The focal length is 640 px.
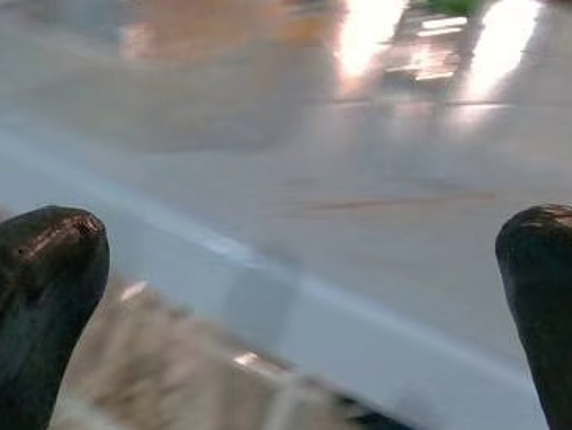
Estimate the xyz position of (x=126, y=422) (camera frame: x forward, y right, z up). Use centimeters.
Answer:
(100.5, -25.6, -33.1)

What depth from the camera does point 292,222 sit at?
25.8cm

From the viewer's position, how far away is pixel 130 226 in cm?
24.9

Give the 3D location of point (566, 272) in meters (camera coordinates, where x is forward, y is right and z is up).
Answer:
(0.085, 0.036, -0.007)

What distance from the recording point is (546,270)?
0.089 meters

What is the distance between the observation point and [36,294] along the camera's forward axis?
0.244 ft

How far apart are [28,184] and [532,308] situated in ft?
0.735

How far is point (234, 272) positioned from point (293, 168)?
7.9cm

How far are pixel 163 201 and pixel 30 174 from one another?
61mm

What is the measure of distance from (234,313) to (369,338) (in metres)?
0.052

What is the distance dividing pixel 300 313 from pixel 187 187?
0.075 meters

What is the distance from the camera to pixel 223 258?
235 mm

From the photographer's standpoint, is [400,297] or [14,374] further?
[400,297]

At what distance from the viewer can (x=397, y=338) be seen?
21.7 centimetres

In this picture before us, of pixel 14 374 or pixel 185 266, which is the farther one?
pixel 185 266

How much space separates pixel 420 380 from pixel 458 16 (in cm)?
29.3

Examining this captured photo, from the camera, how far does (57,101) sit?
30.8 cm

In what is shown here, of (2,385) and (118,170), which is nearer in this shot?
(2,385)

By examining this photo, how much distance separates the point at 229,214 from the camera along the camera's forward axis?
25.3 cm

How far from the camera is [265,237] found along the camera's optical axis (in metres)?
0.244

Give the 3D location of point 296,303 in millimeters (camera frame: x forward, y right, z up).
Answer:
(228, 4, -31)
